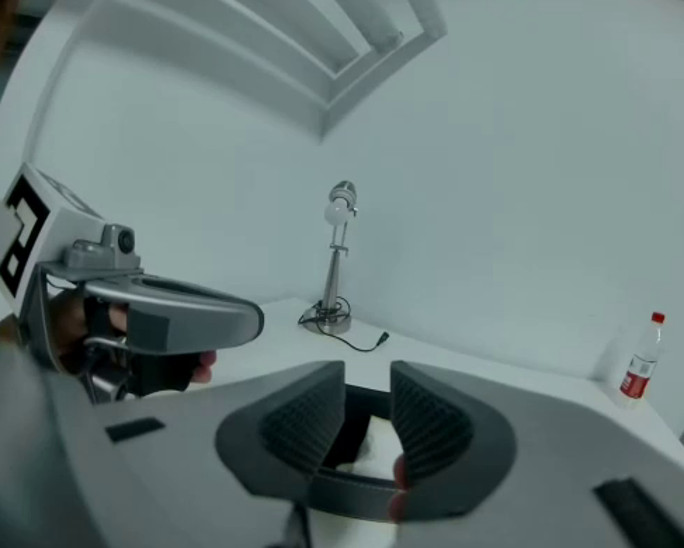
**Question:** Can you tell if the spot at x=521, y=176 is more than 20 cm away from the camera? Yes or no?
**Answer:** Yes

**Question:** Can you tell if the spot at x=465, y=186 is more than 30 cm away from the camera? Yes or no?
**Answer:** Yes

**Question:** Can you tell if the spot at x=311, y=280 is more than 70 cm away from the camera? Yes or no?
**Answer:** Yes

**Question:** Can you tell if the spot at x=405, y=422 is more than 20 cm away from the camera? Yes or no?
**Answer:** No

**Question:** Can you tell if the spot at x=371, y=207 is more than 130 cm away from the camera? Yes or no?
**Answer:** No

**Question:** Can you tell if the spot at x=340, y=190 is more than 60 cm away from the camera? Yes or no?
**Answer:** No

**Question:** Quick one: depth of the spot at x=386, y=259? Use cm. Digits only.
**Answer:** 68.0

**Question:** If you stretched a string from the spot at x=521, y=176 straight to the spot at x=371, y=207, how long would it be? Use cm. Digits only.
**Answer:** 47.4

